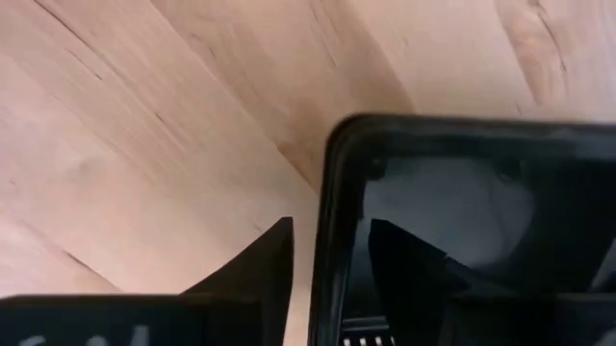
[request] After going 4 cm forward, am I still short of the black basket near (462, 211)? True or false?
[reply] False.
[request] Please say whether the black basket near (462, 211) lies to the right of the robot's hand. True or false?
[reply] True.
